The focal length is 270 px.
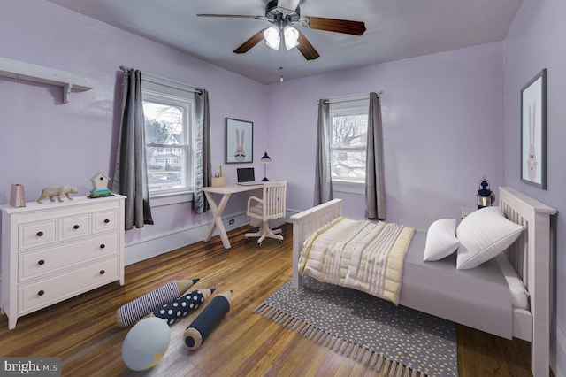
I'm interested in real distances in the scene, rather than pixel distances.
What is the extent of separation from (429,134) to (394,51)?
113cm

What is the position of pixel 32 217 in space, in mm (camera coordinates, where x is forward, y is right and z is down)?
(1953, -1839, 211)

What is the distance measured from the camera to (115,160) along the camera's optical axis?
285 cm

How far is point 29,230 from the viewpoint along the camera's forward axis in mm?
1940

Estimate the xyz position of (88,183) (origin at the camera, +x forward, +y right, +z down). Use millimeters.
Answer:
(2660, -1939, -49)

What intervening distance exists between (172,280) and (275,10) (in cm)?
249

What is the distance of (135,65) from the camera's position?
2959 millimetres

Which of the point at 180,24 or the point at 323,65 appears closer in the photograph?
the point at 180,24

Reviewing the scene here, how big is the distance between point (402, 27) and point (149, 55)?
2.78 m

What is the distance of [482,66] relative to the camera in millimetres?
3068

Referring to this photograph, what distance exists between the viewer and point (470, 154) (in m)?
3.20

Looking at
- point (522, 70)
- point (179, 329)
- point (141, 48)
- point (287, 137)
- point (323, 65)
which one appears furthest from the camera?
point (287, 137)

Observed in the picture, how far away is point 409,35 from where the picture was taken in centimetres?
288

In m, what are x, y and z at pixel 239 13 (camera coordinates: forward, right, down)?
(2.46, -0.40, -1.61)

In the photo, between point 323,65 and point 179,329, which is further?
point 323,65

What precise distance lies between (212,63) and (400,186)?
10.4ft

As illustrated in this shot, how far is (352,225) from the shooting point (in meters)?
2.68

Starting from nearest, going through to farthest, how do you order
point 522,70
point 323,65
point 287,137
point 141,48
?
point 522,70, point 141,48, point 323,65, point 287,137

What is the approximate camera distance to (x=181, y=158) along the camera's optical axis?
143 inches

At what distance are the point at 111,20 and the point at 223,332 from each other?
9.99 feet

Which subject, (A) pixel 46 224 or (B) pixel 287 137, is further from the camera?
(B) pixel 287 137

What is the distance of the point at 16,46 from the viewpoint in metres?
2.18

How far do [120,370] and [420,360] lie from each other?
172cm
